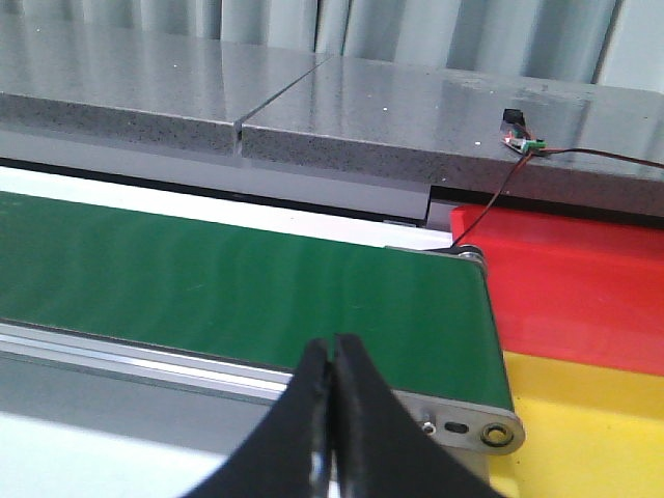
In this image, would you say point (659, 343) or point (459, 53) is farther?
point (459, 53)

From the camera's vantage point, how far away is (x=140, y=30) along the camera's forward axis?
3.809 ft

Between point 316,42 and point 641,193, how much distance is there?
0.844 metres

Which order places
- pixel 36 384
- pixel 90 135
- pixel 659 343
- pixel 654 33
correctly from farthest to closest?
pixel 654 33
pixel 90 135
pixel 659 343
pixel 36 384

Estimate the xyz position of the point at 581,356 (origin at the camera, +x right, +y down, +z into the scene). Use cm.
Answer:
(19.9, 9.4, 40.6)

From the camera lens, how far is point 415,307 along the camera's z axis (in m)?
0.327

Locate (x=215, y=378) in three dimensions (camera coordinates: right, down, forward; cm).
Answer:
(-6.0, 7.5, 27.4)

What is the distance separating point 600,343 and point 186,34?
1.153 m

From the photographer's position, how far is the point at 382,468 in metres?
0.066

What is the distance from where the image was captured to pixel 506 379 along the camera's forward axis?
27.7 centimetres

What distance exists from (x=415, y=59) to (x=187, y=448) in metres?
1.062

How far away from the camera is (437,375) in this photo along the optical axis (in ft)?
0.896

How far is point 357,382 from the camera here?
90mm

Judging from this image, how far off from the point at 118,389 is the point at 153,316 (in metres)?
0.078

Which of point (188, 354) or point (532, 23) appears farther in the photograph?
point (532, 23)

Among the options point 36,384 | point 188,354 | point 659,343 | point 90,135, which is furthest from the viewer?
point 90,135

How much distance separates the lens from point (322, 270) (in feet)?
1.171

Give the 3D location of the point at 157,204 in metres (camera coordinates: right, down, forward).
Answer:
(-0.198, -0.037, 0.592)

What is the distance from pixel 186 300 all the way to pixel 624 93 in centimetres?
97.1

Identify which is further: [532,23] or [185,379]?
[532,23]

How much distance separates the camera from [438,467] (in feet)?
0.218

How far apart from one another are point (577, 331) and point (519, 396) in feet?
0.357

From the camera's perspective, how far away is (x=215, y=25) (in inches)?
48.02
